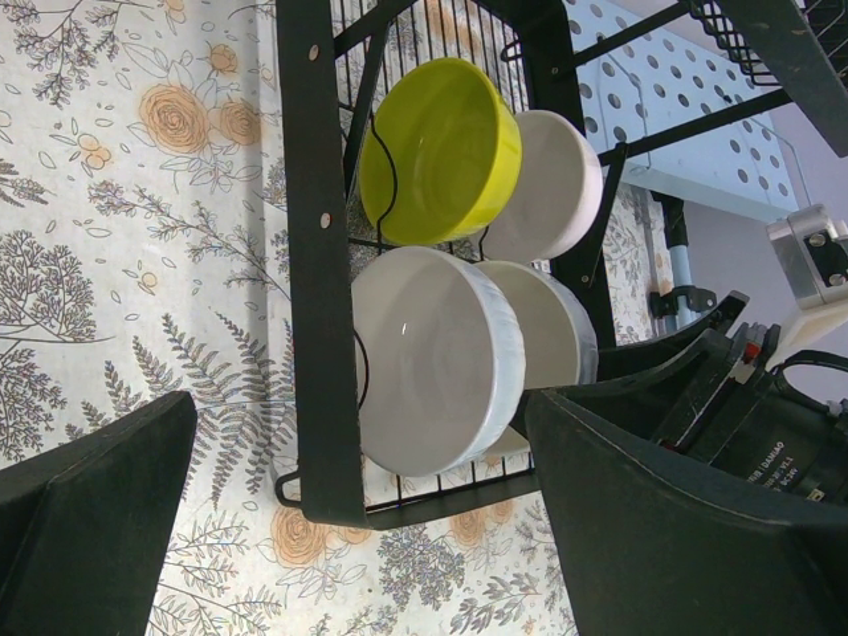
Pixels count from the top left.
Is the separation between the yellow-green bowl located at column 445, row 126 and the tool tip below 20 in? yes
Is the white bowl located at column 433, row 314 to your left, gripper-wise? no
What is the forward (approach-axis) distance from the jaw tips to the white bowl located at column 433, row 314, in inches? Tell me briefly. Around 4.6 in forward.
